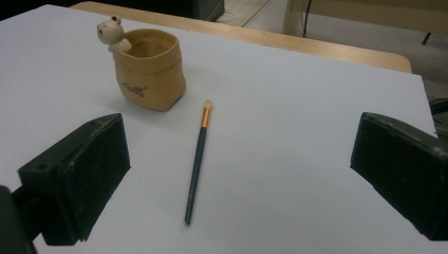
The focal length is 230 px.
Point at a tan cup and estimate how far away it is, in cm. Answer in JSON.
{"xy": [148, 66], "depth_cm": 24.4}
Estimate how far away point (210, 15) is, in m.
1.889
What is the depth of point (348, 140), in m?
0.256
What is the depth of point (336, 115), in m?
0.283
